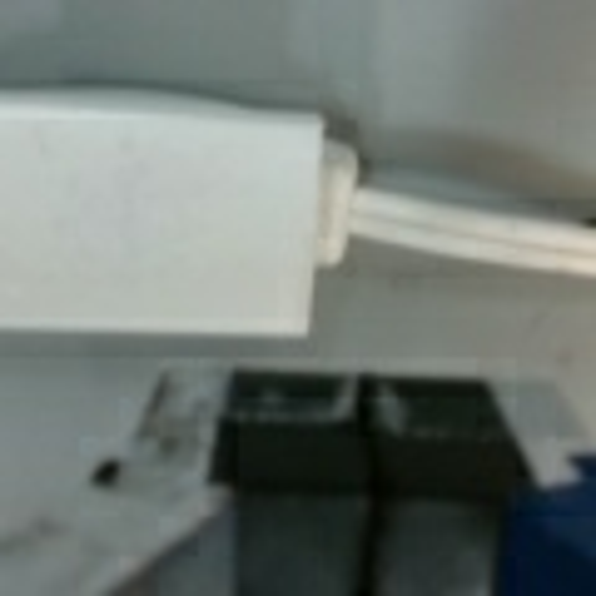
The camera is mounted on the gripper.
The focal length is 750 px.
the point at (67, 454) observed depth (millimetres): 149
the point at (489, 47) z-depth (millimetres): 101
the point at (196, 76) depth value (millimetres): 106
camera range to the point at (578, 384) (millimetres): 128
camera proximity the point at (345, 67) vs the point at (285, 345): point at (345, 67)
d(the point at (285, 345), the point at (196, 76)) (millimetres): 47
